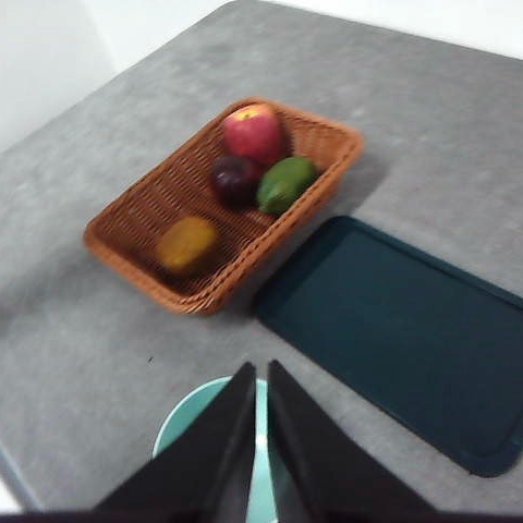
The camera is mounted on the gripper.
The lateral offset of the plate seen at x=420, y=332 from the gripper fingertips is fifteen centimetres right.
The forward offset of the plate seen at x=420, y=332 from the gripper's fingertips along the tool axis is twenty-nine centimetres.
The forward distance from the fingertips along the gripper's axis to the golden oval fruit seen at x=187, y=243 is thirty-eight centimetres.
